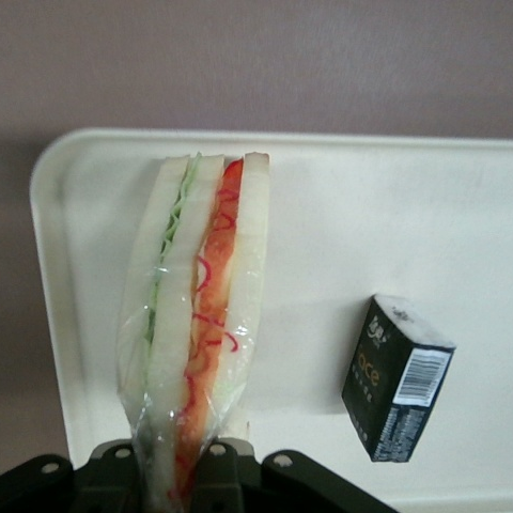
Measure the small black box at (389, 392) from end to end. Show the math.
Real size ≈ 7.7 cm
Edges: (368, 453), (416, 316)
Apparent size = √((416 − 368)² + (453 − 316)²) = 145 px
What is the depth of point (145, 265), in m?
0.148
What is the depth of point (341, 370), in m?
0.263
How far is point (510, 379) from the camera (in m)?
0.277
